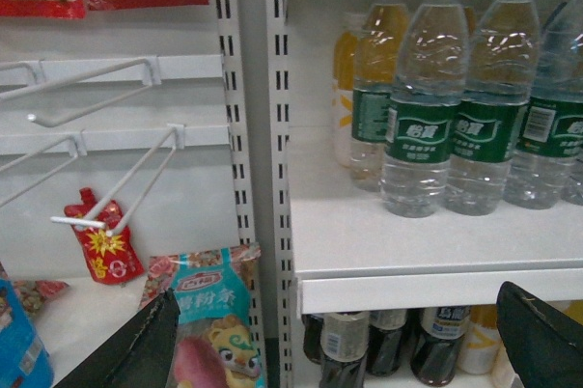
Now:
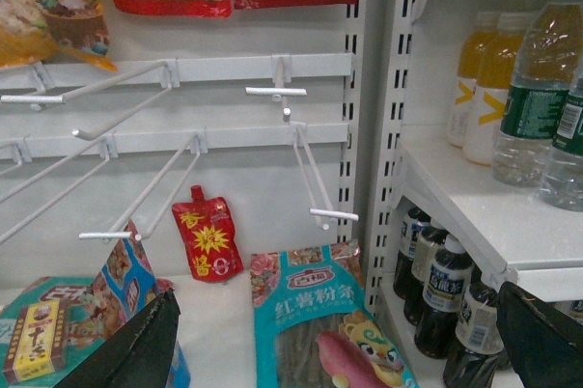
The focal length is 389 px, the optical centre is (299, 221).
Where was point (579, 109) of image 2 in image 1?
[395, 112]
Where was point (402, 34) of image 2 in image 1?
[277, 34]
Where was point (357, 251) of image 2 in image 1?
[257, 254]
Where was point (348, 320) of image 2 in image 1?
[217, 325]
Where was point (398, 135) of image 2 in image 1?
[287, 137]
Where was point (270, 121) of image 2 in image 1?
[153, 123]
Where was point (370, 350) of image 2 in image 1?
[229, 356]
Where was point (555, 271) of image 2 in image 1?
[343, 280]
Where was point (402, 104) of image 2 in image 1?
[287, 106]
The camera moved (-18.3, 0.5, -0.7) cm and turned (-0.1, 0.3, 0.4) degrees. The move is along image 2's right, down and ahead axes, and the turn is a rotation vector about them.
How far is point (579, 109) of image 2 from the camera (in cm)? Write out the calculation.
Same point in image 1: (395, 112)
Lens distortion: small
With the camera's turn undone = (395, 112) rotated by (0.1, -0.3, -0.4) degrees = (392, 111)
Parallax in x = 392 - 579 = -187 px
Pixels from centre = 392 - 299 = 93 px
Depth = (focal length * move right - pixels from centre * move ahead) / parallax = (389 * (-18.3) - 93 * (-0.7)) / (-187) = (-7118.7 - (-65.1)) / (-187) = -7053.6 / (-187) = 37.7 cm
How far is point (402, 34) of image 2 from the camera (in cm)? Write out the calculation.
Same point in image 1: (277, 34)
Lens distortion: small
With the camera's turn undone = (277, 34) rotated by (0.1, -0.3, -0.4) degrees = (274, 33)
Parallax in x = 274 - 402 = -128 px
Pixels from centre = 274 - 299 = -25 px
Depth = (focal length * move right - pixels from centre * move ahead) / parallax = (389 * (-18.3) - (-25) * (-0.7)) / (-128) = (-7118.7 - 17.5) / (-128) = -7136.2 / (-128) = 55.8 cm
